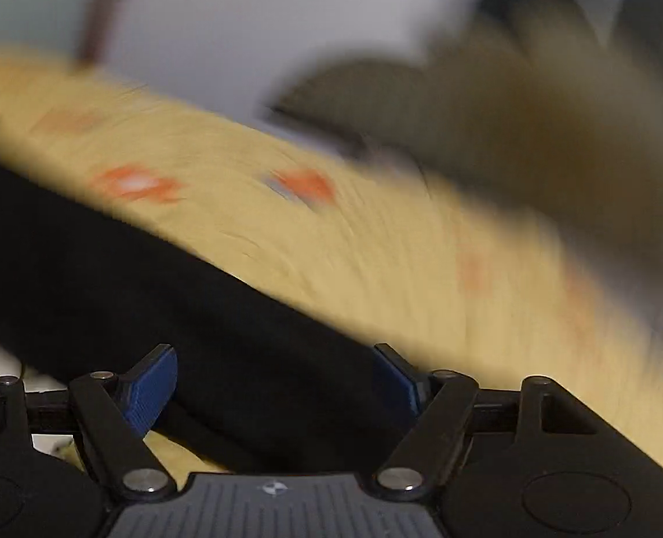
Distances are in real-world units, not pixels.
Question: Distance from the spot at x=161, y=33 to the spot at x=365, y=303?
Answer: 1.44 m

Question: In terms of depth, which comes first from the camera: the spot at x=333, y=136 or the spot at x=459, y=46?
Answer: the spot at x=459, y=46

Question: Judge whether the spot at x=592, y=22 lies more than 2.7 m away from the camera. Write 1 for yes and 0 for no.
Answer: 0

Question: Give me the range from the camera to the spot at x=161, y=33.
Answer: 1.30 m

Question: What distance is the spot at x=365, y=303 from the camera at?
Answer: 0.34 m

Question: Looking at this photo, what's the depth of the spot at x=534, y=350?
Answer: 0.37 m

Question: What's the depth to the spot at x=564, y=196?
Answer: 1.37 m

